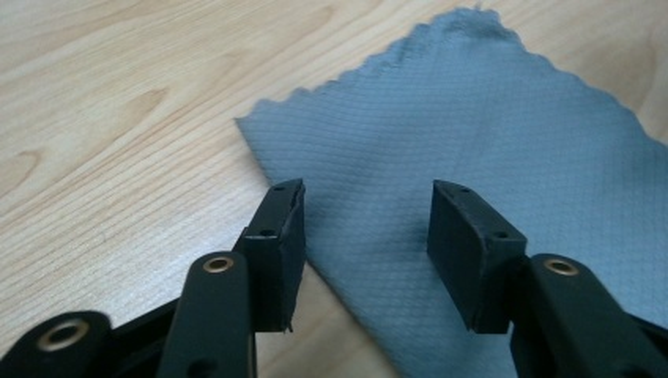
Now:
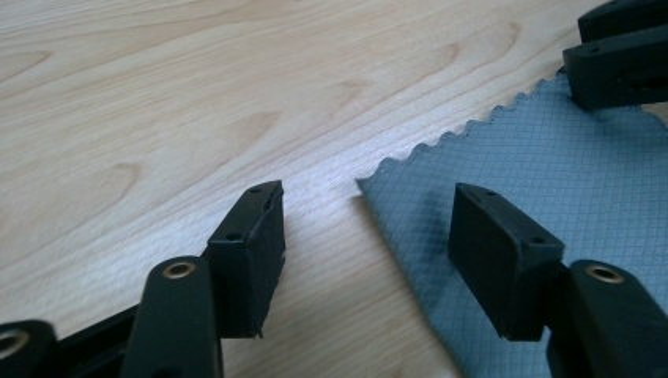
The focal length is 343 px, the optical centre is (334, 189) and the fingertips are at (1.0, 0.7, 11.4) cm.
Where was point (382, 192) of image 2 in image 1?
[259, 131]
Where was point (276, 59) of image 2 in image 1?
[166, 44]
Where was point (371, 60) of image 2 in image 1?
[252, 31]
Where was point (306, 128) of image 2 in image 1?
[193, 96]
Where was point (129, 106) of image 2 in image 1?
[32, 102]
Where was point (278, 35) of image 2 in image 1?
[167, 24]
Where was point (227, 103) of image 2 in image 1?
[122, 87]
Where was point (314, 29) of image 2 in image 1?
[200, 14]
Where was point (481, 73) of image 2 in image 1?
[354, 26]
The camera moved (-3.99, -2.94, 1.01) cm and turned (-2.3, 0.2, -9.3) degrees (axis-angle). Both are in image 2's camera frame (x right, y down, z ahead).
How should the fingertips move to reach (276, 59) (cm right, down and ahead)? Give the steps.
Same point in image 1: (166, 44)
Lens distortion: small
With the camera's turn undone = (166, 44) rotated by (2.3, -0.2, 9.3) degrees = (189, 1)
Shift in x = 189 − 276 = -87 px
Pixels from centre = 189 − 334 = -145 px
Depth = (focal length × move right − pixels from centre × move ahead) ÷ shift = (343 × (-3.99) − (-145) × 1.01) ÷ (-87) = (-1368.57 − (-146.45)) ÷ (-87) = -1222.12 ÷ (-87) = 14.0 cm
Right of the camera = (x − centre x) × depth ÷ focal length = (276 − 334) × 14.0 ÷ 343 = -2.4 cm
Down from the camera = (y − centre y) × depth ÷ focal length = (59 − 189) × 14.0 ÷ 343 = -5.3 cm
Offset = (right, down, depth) − fingertips = (-2.4, -5.3, 14.0) − (1.0, 0.7, 11.4) = (-3.4, -6.0, 2.6) cm
If I closed now, would that point be between the fingertips? no
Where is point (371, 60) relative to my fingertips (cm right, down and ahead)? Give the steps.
Same point in image 1: (252, 31)
Lens distortion: small
With the camera's turn undone = (252, 31) rotated by (2.3, -0.2, 9.3) degrees = (277, 2)
Shift in x = 277 − 371 = -94 px
Pixels from centre = 277 − 334 = -57 px
Depth = (focal length × move right − pixels from centre × move ahead) ÷ shift = (343 × (-3.99) − (-57) × 1.01) ÷ (-94) = (-1368.57 − (-57.57)) ÷ (-94) = -1311 ÷ (-94) = 13.9 cm
Right of the camera = (x − centre x) × depth ÷ focal length = (371 − 334) × 13.9 ÷ 343 = 1.5 cm
Down from the camera = (y − centre y) × depth ÷ focal length = (60 − 189) × 13.9 ÷ 343 = -5.2 cm
Offset = (right, down, depth) − fingertips = (1.5, -5.2, 13.9) − (1.0, 0.7, 11.4) = (0.5, -5.9, 2.5) cm
If I closed now, would that point be between the fingertips? no
